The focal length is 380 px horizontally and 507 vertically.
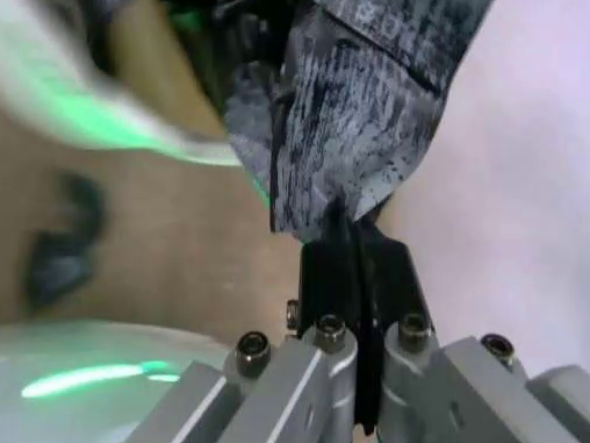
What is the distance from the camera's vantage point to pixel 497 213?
0.604 m

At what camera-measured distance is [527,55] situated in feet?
1.950

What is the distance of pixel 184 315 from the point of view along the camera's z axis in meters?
0.495

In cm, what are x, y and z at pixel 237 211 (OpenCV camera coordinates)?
(-8.2, -1.1, 55.1)

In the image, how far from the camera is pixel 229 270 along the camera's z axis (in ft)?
1.774

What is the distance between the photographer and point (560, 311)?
0.525 m

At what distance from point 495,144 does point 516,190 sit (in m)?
0.070

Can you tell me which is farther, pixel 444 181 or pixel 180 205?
pixel 444 181

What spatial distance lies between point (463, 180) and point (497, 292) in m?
0.156

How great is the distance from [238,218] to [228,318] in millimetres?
108

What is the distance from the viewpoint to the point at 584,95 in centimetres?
53.1

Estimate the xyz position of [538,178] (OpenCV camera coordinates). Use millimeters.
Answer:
(379, -50, 565)

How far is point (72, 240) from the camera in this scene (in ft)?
1.347

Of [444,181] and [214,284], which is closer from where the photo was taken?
[214,284]

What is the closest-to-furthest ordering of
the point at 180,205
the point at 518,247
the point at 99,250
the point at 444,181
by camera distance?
the point at 99,250 → the point at 180,205 → the point at 518,247 → the point at 444,181

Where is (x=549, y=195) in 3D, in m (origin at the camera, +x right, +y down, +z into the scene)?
(0.388, -0.029, 0.551)

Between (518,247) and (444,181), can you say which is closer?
(518,247)

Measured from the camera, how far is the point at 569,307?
0.517 meters

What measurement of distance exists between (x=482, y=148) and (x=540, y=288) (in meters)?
0.198

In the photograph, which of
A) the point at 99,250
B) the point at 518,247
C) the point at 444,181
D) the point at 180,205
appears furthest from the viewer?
the point at 444,181

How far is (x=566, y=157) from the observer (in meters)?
0.540

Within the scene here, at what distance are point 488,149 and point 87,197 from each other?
597 millimetres

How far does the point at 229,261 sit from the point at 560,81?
0.539m
